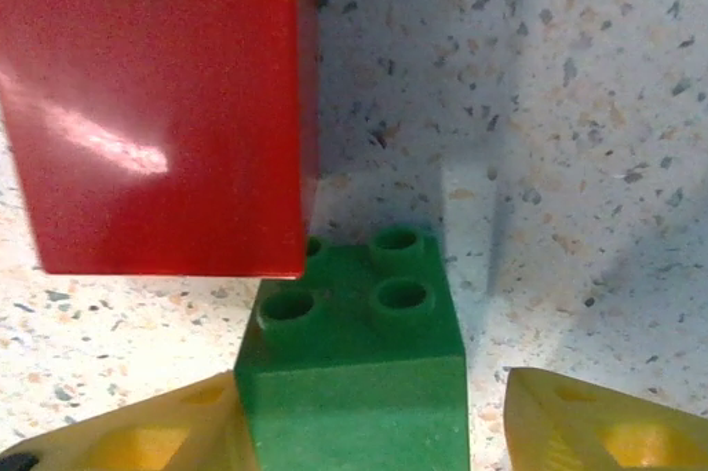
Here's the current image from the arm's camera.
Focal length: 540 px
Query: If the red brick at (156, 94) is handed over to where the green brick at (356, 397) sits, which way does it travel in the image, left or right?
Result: right
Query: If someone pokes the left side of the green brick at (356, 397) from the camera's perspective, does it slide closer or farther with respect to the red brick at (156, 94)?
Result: farther
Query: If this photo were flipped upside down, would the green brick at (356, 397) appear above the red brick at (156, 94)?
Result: yes
